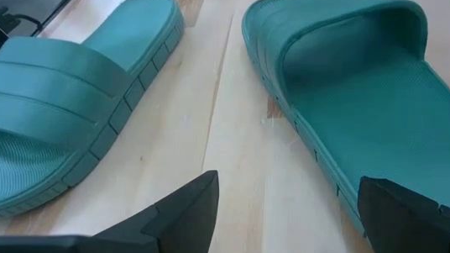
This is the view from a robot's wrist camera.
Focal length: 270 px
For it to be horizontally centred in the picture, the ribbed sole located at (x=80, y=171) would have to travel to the right.
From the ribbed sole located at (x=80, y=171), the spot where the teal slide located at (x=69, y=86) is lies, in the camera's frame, 0.5 centimeters left, 6.0 centimeters up and 0.4 centimeters back.
